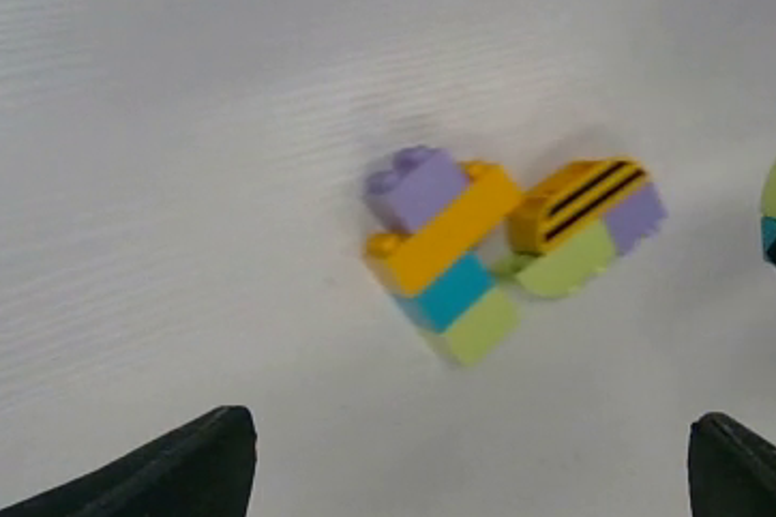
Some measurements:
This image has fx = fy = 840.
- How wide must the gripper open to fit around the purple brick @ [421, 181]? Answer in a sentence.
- I'd put it at 3.7 cm.
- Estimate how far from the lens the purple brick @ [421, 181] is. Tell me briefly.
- Depth: 32.4 cm.
